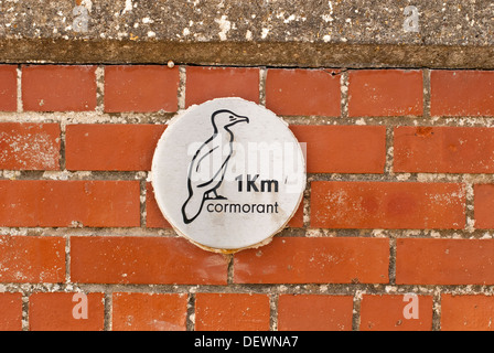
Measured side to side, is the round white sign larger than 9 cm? Yes
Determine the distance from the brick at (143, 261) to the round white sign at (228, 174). Around 17.2 cm
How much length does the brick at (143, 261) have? Around 21.6 cm
